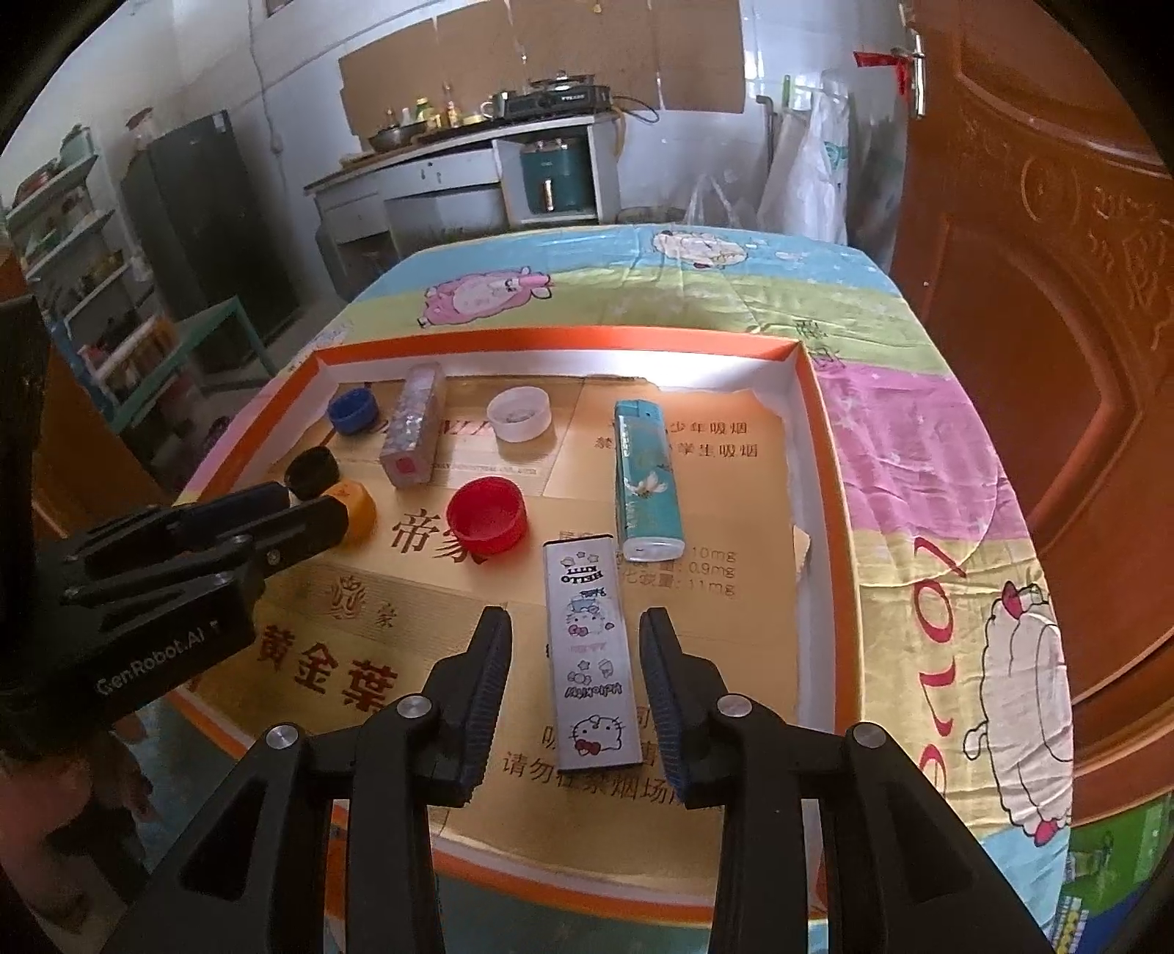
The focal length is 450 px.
- Which side is the cartoon-print cloth seen at column 902, row 405 on compared to the red cap seen at column 486, row 511 in the image, right or left?
[A] left
[B] right
- B
- The white Hello Kitty lighter stays put; if you carried the cartoon-print cloth seen at column 902, row 405 there, would you move it right or left across the image?
[A] left
[B] right
- A
- To get to the white cap seen at column 519, row 412 in this view, which way must the cartoon-print cloth seen at column 902, row 405 slide, left or right?
[A] right
[B] left
- B
